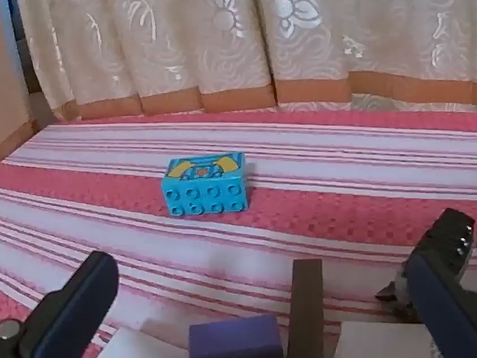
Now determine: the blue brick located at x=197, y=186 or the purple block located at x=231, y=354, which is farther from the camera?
the blue brick
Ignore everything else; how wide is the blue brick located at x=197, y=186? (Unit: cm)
approximately 6.4 centimetres
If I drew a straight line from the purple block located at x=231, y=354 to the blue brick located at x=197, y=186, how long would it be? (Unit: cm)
approximately 14.9 centimetres
